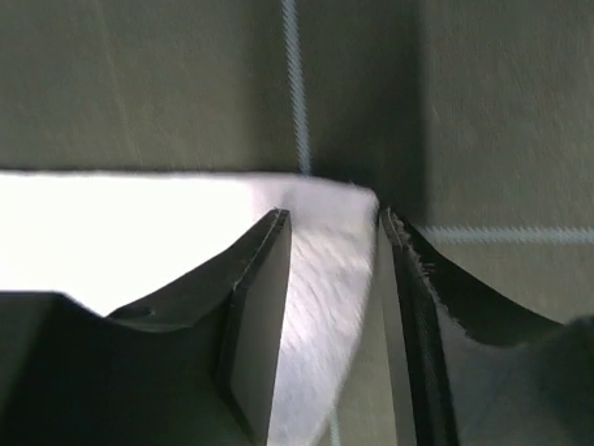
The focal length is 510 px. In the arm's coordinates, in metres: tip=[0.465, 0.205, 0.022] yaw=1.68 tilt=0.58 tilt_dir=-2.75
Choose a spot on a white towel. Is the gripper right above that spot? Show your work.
White towel: at (98, 239)
Spot straight below the gripper: (333, 220)
Error right in the picture ≈ -0.081 m
Error up in the picture ≈ -0.015 m
Picture right, in the arm's axes = (cos(yaw), sin(yaw)) = (cos(1.68), sin(1.68)) = (-0.109, 0.994)
Picture up, in the arm's axes = (-sin(yaw), cos(yaw)) = (-0.994, -0.109)
Move = error right × picture right + error up × picture up = -0.081 × (-0.109, 0.994) + (-0.015) × (-0.994, -0.109) = (0.024, -0.079) m
Target = tip + move = (0.465, 0.205) + (0.024, -0.079) = (0.489, 0.126) m
Distance to move = √(0.024² + (-0.079)²) = 0.083 m
Lined up (within 0.02 m)? 0.083 ≥ 0.02, so no
